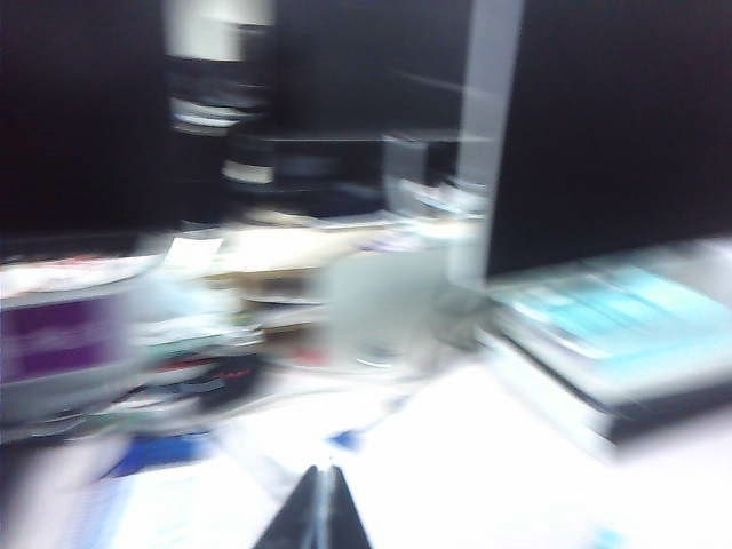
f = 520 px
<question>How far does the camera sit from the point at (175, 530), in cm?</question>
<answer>41.7 cm from the camera.</answer>
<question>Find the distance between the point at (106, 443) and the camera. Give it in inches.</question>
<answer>Approximately 20.6 in.</answer>
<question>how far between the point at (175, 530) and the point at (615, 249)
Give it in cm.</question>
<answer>Looks like 51.4 cm.</answer>
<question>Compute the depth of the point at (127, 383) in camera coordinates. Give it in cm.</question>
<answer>It's 58.5 cm away.</answer>
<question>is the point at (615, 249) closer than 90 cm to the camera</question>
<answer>yep</answer>
